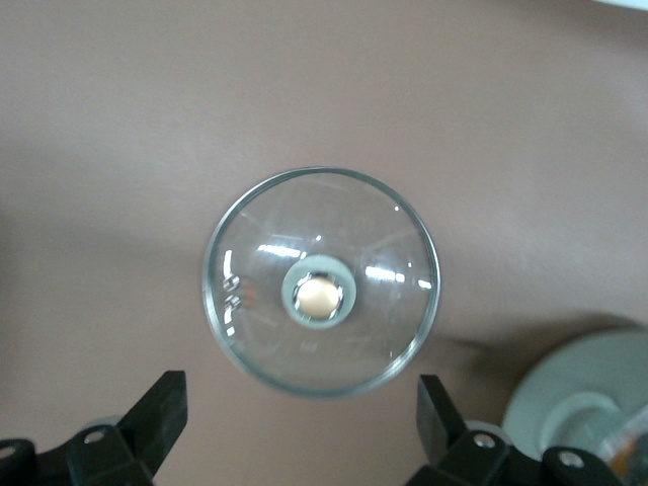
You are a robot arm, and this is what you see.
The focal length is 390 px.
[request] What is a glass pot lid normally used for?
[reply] It is used to cover a pot or pan while food cooks.
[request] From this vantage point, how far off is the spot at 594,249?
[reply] 40.0cm
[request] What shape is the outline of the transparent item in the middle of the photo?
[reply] Its outline is round.
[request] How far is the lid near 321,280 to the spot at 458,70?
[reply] 24.7cm
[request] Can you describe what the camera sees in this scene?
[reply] A clear glass lid with a knob in the middle lies on a plain beige-brown surface. Two black gripper fingers reach in from the bottom edge. A pale green object is partly visible at the lower right.
